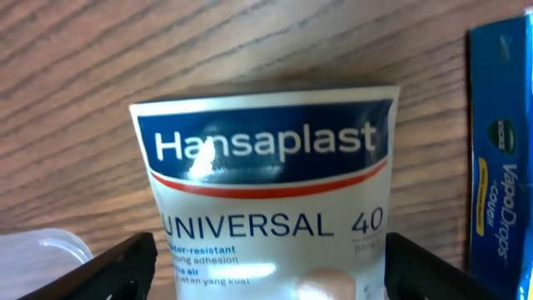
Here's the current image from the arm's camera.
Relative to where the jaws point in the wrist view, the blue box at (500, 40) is 67 mm up.
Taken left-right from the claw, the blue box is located 72 mm to the right.
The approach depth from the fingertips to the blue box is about 16 mm.
